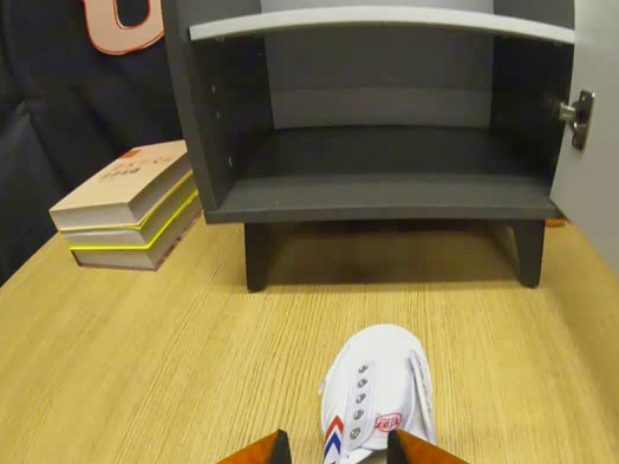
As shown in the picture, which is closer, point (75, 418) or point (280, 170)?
point (75, 418)

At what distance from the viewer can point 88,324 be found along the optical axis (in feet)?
1.293

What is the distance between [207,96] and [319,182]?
143mm

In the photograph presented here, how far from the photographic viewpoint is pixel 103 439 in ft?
0.824

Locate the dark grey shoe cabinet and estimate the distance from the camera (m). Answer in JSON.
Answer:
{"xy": [379, 181], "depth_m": 0.366}

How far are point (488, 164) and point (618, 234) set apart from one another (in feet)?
0.673

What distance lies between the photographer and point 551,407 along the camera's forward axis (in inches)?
9.07

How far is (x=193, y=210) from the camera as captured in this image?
570mm

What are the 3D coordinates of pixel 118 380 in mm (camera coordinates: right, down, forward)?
(-187, 155, 313)

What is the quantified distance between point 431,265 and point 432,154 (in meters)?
0.149

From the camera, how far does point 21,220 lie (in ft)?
2.657

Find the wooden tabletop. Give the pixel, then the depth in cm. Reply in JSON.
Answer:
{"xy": [132, 370], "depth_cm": 32.5}

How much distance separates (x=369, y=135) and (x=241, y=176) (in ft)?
0.656

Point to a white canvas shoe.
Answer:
[372, 396]

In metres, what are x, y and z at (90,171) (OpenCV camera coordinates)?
(-0.578, -0.199, 0.900)

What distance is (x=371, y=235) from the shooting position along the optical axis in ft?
1.586

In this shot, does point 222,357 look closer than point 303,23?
No

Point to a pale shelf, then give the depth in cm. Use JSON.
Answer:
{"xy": [379, 18], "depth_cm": 25.8}

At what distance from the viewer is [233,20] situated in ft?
0.876

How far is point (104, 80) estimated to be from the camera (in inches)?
30.20
